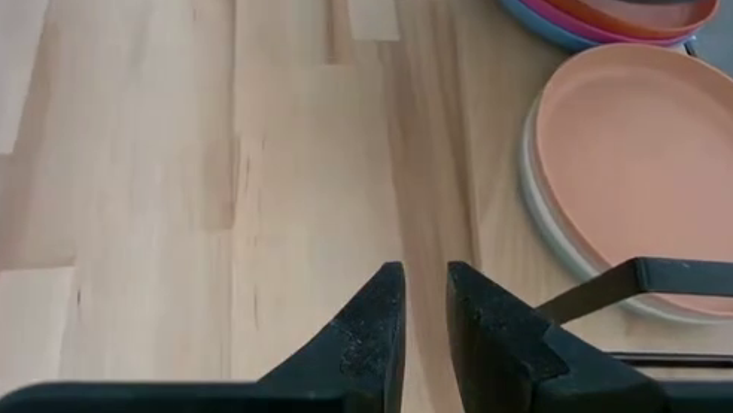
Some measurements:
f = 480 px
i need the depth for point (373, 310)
0.080 metres
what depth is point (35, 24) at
0.365 metres
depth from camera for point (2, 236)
0.301 metres
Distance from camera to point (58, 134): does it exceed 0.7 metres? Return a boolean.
false
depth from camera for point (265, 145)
0.349 metres
